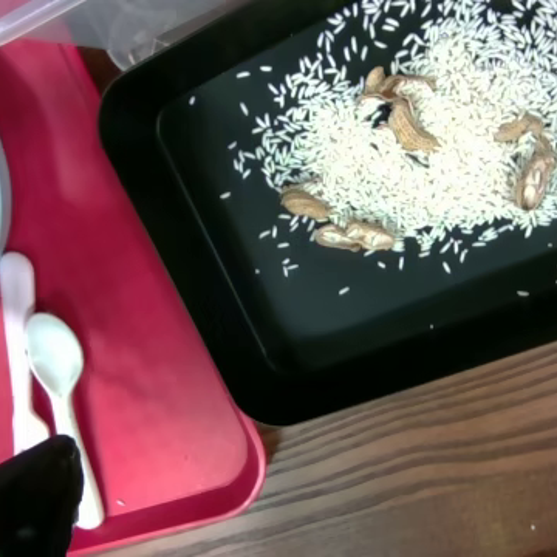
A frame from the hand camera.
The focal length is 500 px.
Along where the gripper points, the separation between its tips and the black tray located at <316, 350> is 7 in.
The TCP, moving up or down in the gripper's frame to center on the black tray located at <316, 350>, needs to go 3 in down.
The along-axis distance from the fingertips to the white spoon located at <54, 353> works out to 7 in.
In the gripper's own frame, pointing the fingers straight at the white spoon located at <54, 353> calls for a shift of 6 in to the left and 4 in down.
